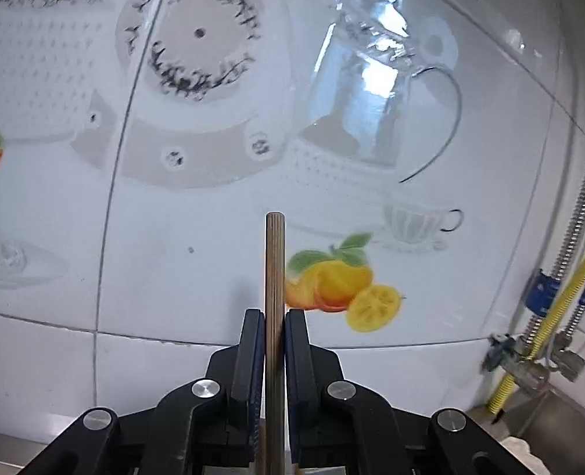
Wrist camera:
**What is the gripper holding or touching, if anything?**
A thin wooden stick

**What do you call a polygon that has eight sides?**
A polygon with eight sides is called an octagon.

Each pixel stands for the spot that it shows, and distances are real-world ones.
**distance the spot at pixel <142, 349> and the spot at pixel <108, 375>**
Around 3.1 cm.

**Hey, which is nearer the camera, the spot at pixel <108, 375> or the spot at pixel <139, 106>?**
The spot at pixel <139, 106> is nearer.

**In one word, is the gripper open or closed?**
Closed

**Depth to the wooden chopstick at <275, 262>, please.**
The wooden chopstick at <275, 262> sits about 13.8 cm away.

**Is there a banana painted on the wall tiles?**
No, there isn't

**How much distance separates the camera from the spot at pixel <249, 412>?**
Around 7.6 cm.

